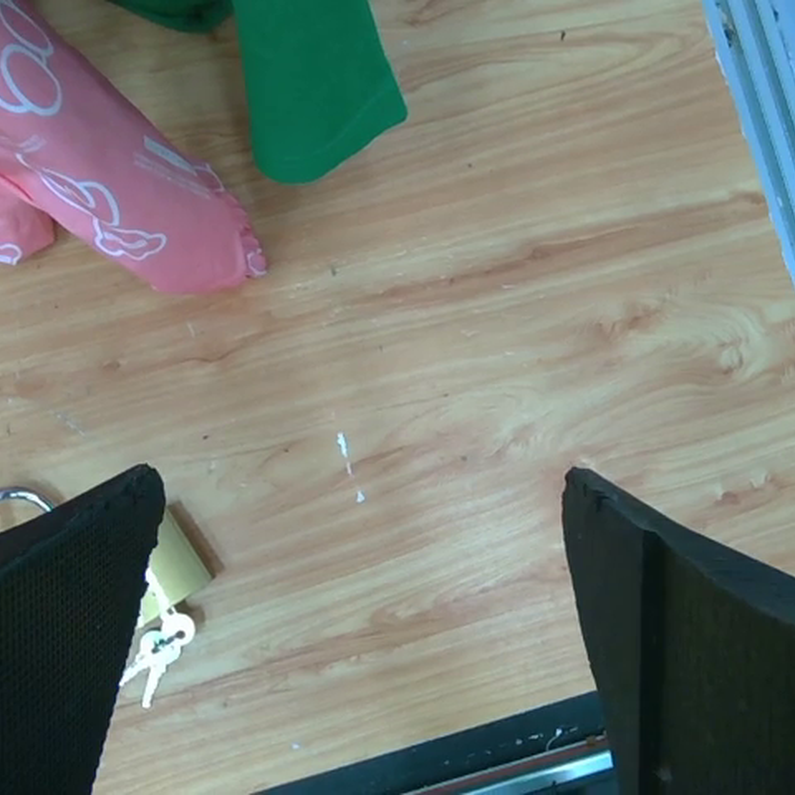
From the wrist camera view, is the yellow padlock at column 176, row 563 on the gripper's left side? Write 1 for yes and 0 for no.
1
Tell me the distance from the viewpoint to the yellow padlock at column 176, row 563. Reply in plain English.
Depth: 15.8 inches.
